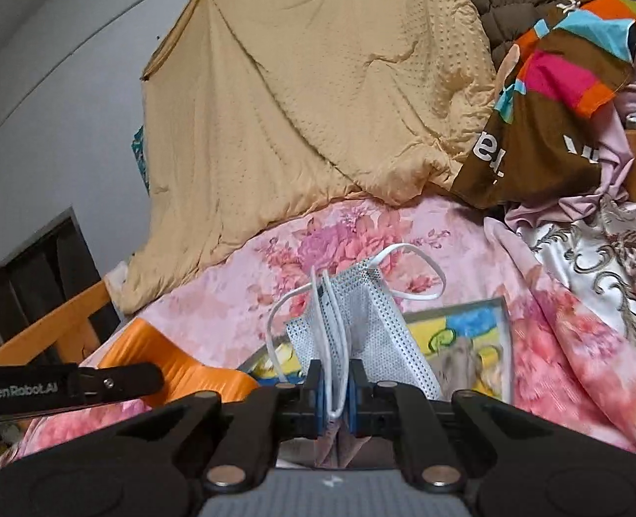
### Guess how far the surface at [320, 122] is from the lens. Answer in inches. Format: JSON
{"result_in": 38.1}

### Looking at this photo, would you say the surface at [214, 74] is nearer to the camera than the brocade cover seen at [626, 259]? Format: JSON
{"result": false}

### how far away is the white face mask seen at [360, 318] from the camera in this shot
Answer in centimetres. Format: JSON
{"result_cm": 14.9}

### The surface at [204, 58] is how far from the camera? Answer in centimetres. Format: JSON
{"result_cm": 111.3}

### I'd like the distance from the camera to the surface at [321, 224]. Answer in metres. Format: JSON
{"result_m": 0.828}

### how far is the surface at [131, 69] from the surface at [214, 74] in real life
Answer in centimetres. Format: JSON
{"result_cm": 52.2}

